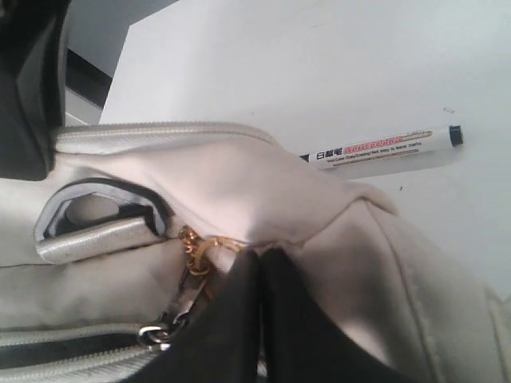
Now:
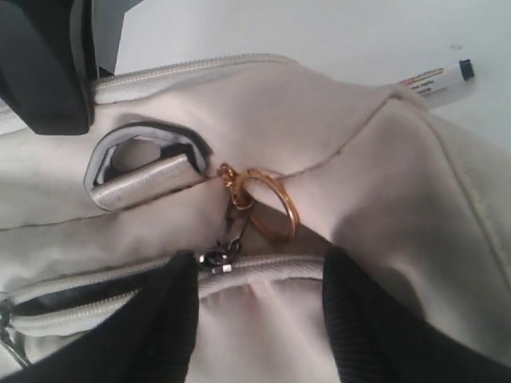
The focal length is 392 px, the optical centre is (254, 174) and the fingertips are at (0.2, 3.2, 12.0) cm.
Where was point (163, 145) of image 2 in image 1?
[122, 204]
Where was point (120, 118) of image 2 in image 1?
[80, 170]
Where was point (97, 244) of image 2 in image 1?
[37, 299]
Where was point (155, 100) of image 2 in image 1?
[117, 159]
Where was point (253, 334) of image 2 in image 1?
out of view
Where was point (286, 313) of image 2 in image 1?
out of view
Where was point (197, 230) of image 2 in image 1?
[147, 293]
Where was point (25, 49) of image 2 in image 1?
out of view
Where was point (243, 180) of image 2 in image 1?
[206, 247]
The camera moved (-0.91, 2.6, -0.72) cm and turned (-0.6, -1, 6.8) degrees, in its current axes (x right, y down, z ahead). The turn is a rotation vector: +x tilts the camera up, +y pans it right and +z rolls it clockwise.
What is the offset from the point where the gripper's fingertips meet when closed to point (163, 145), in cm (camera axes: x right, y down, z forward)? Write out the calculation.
Same point in image 1: (122, 204)
Lens distortion: small
Corrected for the turn = (122, 204) rotated by (0.6, 1, -6.8) degrees = (134, 215)
Shift in y = 215 − 145 = 70 px
Pixels from centre = 215 − 174 = 41 px
Depth = (focal length × move down − pixels from centre × move ahead) ÷ shift = (392 × 2.6 − 41 × (-0.72)) ÷ 70 = (1019.2 − (-29.52)) ÷ 70 = 1048.72 ÷ 70 = 15.0 cm
Right of the camera = (x − centre x) × depth ÷ focal length = (163 − 254) × 15.0 ÷ 392 = -3.5 cm
Down from the camera = (y − centre y) × depth ÷ focal length = (145 − 174) × 15.0 ÷ 392 = -1.1 cm
Offset = (right, down, depth) − fingertips = (-3.5, -1.1, 15.0) − (0.2, 3.2, 12.0) = (-3.7, -4.3, 3.0) cm
Would closing now pinch that exact spot? no
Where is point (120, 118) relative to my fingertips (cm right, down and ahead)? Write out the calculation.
Same point in image 1: (80, 170)
Lens distortion: small
Corrected for the turn = (80, 170) rotated by (0.6, 1, -6.8) degrees = (89, 186)
Shift in y = 186 − 118 = 68 px
Pixels from centre = 186 − 174 = 12 px
Depth = (focal length × move down − pixels from centre × move ahead) ÷ shift = (392 × 2.6 − 12 × (-0.72)) ÷ 68 = (1019.2 − (-8.64)) ÷ 68 = 1027.84 ÷ 68 = 15.1 cm
Right of the camera = (x − centre x) × depth ÷ focal length = (120 − 254) × 15.1 ÷ 392 = -5.2 cm
Down from the camera = (y − centre y) × depth ÷ focal length = (118 − 174) × 15.1 ÷ 392 = -2.2 cm
Offset = (right, down, depth) − fingertips = (-5.2, -2.2, 15.1) − (0.2, 3.2, 12.0) = (-5.4, -5.4, 3.1) cm
Would closing now pinch that exact spot? no
